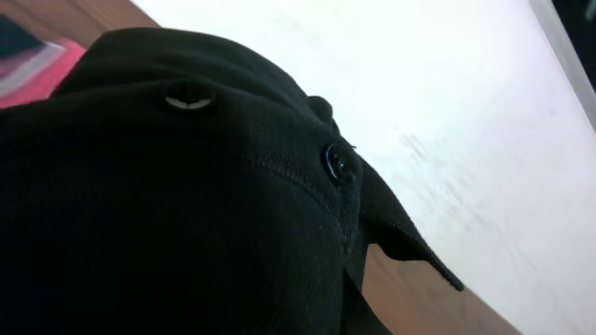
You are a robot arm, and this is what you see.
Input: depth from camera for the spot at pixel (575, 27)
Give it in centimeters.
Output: around 36.3 centimeters
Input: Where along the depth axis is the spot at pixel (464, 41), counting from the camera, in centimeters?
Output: around 38.3 centimeters
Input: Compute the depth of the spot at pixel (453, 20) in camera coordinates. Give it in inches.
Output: around 14.5 inches
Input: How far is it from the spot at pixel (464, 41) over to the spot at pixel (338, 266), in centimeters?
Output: around 40.9 centimeters
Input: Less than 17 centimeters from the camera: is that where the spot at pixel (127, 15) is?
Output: nope
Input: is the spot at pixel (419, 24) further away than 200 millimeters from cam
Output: yep
